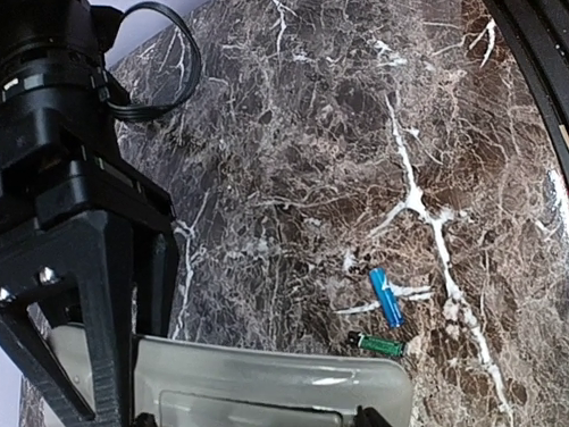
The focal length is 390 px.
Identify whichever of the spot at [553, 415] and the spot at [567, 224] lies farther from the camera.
The spot at [567, 224]
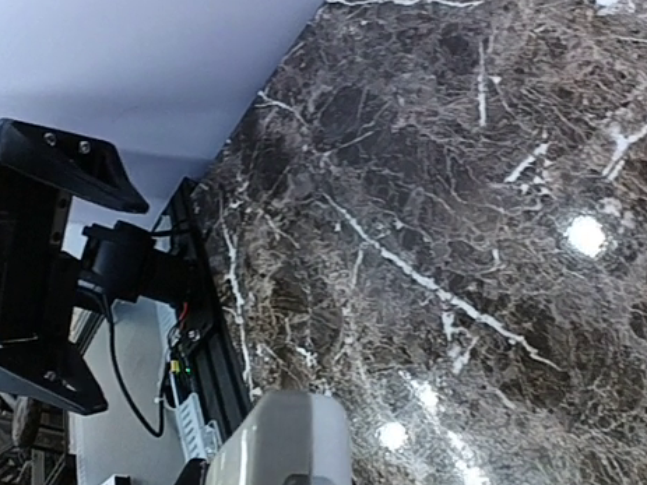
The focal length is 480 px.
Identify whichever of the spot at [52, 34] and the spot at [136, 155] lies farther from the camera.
The spot at [136, 155]
